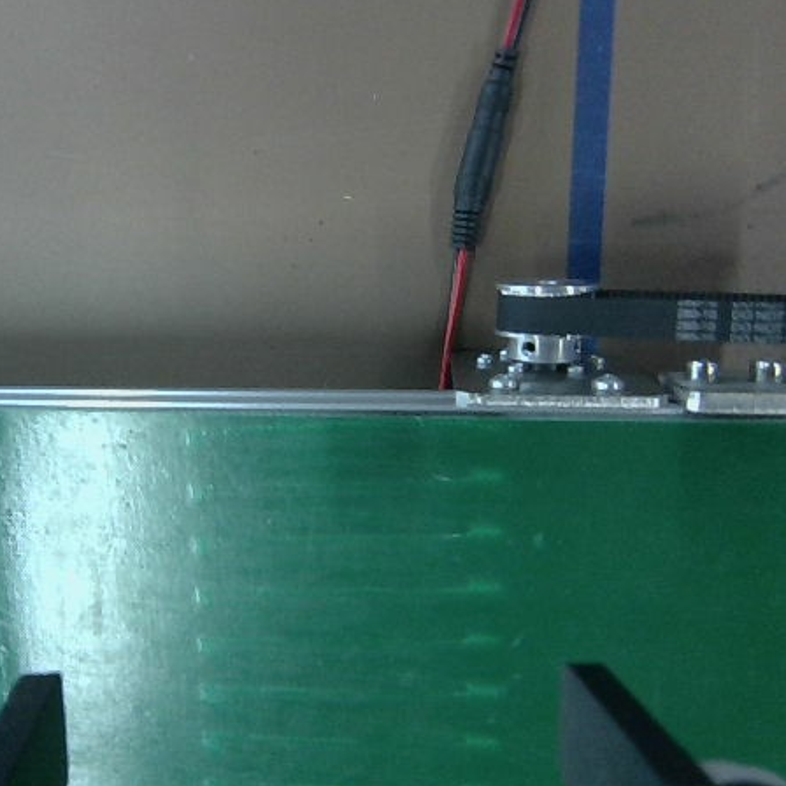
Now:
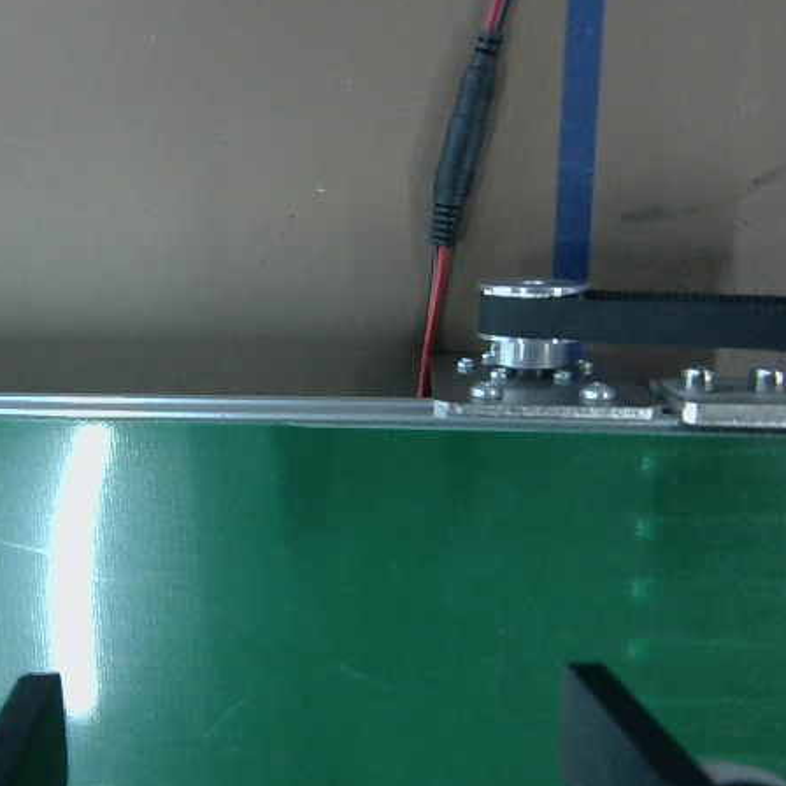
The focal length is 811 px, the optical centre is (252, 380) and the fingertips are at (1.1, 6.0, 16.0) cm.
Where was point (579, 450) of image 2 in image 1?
[591, 437]
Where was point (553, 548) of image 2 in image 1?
[566, 532]
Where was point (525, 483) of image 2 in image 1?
[540, 469]
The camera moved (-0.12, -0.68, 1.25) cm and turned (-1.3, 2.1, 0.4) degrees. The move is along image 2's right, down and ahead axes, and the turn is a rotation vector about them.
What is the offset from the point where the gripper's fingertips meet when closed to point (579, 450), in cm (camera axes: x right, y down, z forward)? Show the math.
Match in image 1: (591, 437)
Lens distortion: small
With the camera's turn undone = (591, 437) rotated by (1.3, -2.1, -0.4) degrees = (556, 416)
Parallax in y = 416 - 450 = -34 px
Pixels from centre = 416 - 380 = 36 px
Depth = (focal length · move down - pixels from centre · move ahead) / parallax = (811 · (-0.68) - 36 · 1.25) / (-34) = (-551.48 - 45) / (-34) = -596.48 / (-34) = 17.5 cm
Right of the camera = (x - centre x) · depth / focal length = (579 - 252) · 17.5 / 811 = 7.1 cm
Down from the camera = (y - centre y) · depth / focal length = (450 - 380) · 17.5 / 811 = 1.5 cm
From the fingertips = (right, down, depth) - fingertips = (7.1, 1.5, 17.5) - (1.1, 6.0, 16.0) = (6.0, -4.5, 1.5) cm
If I closed now, would that point be between the fingertips? no
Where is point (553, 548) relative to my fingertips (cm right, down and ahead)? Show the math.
Match in image 1: (566, 532)
Lens distortion: small
With the camera's turn undone = (566, 532) rotated by (1.3, -2.1, -0.4) degrees = (532, 509)
Parallax in y = 509 - 548 = -39 px
Pixels from centre = 509 - 380 = 129 px
Depth = (focal length · move down - pixels from centre · move ahead) / parallax = (811 · (-0.68) - 129 · 1.25) / (-39) = (-551.48 - 161.25) / (-39) = -712.73 / (-39) = 18.3 cm
Right of the camera = (x - centre x) · depth / focal length = (553 - 252) · 18.3 / 811 = 6.8 cm
Down from the camera = (y - centre y) · depth / focal length = (548 - 380) · 18.3 / 811 = 3.8 cm
From the fingertips = (right, down, depth) - fingertips = (6.8, 3.8, 18.3) - (1.1, 6.0, 16.0) = (5.7, -2.2, 2.3) cm
If I closed now, would that point be between the fingertips? no
